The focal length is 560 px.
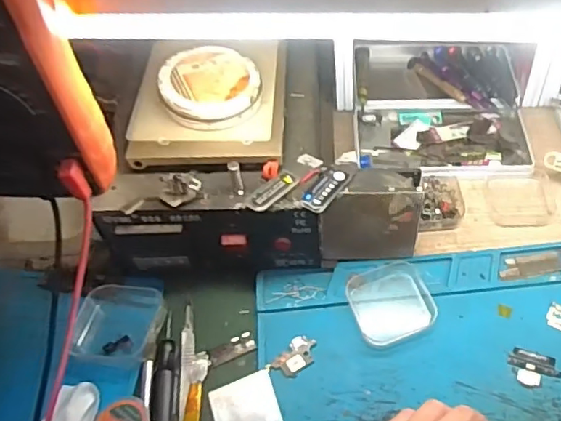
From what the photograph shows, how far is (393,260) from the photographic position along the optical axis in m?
0.460

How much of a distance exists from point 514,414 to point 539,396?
24mm

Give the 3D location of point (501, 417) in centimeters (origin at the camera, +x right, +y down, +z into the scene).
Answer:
(15.9, 15.1, 37.0)

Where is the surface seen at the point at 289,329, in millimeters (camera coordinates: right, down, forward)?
(8, 94, 434)

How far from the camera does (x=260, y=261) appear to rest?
463 millimetres

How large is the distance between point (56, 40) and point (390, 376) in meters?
0.293

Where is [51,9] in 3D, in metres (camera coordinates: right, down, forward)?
(-0.100, -0.088, 0.288)

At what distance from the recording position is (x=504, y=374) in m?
0.388

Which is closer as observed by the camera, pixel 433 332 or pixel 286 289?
pixel 433 332

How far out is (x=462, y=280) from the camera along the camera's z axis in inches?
17.53

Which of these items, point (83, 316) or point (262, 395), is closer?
point (262, 395)

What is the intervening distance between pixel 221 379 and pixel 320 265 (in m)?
0.120

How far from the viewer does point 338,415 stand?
388mm

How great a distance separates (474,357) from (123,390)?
261 mm

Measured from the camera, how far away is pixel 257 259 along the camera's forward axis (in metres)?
0.461

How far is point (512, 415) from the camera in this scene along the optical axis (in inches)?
14.54

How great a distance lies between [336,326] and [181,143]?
17.9cm

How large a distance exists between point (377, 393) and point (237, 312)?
0.135m

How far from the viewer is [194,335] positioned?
0.445 metres

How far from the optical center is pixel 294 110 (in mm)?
476

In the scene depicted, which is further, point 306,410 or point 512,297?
point 512,297
